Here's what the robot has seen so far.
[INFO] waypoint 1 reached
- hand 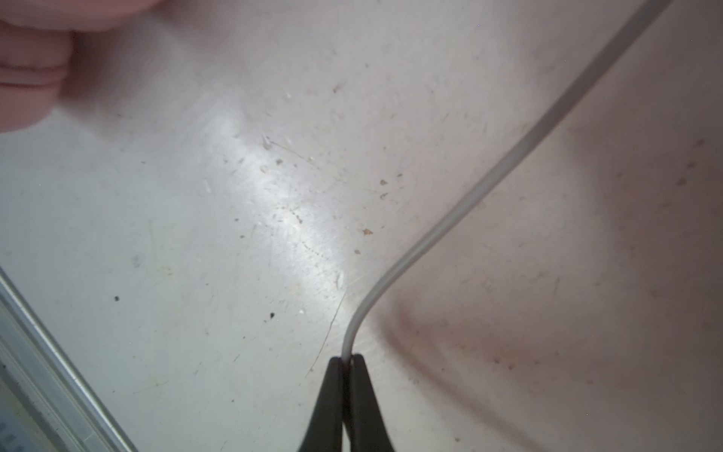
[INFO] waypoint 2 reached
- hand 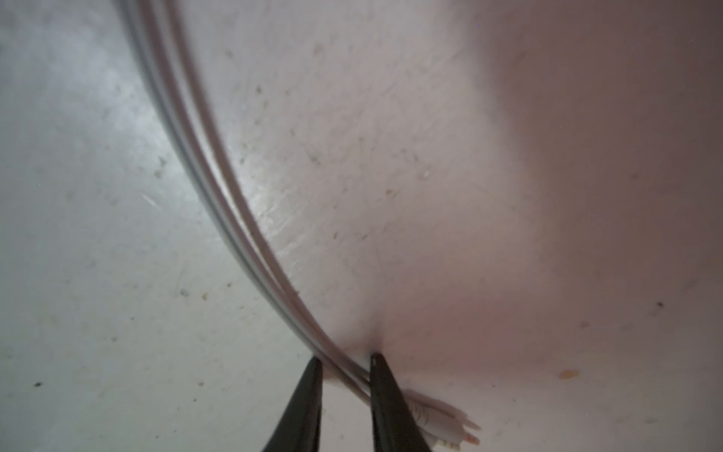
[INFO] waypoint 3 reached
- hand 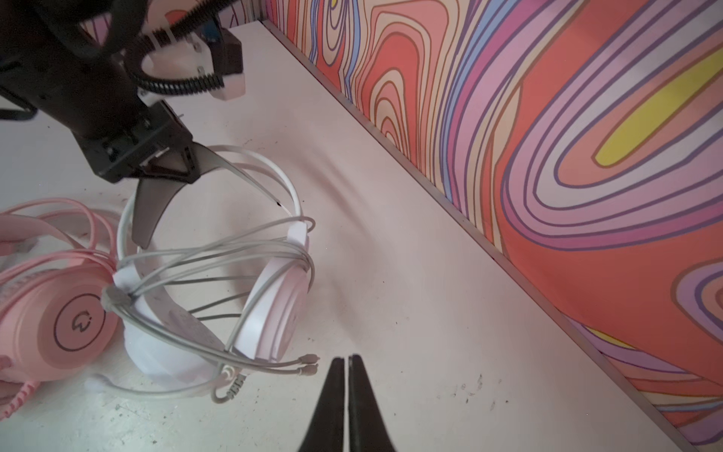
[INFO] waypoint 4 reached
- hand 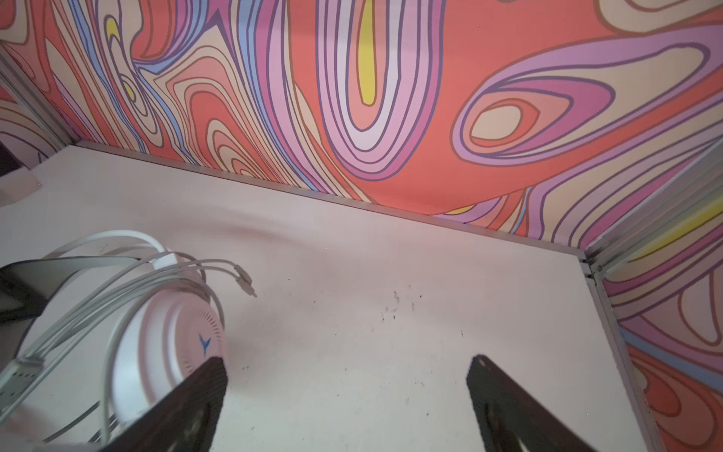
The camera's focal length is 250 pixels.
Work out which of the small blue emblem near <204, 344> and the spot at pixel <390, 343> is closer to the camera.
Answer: the small blue emblem near <204, 344>
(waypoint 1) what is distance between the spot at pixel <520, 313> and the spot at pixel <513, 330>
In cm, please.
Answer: 0.7 centimeters
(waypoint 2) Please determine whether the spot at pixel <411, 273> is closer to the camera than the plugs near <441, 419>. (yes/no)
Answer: yes
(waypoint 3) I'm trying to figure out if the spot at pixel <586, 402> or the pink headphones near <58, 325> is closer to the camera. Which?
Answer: the pink headphones near <58, 325>
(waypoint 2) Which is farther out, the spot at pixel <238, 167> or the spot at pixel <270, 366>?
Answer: the spot at pixel <270, 366>
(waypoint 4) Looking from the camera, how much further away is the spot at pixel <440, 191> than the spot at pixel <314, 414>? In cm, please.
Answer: 17.3 centimeters
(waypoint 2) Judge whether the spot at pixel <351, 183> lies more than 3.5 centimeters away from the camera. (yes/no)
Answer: yes
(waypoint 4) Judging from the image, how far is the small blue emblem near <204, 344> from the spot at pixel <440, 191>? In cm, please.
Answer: 42.6 centimeters
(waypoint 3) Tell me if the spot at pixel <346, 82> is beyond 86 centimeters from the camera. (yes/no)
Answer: no
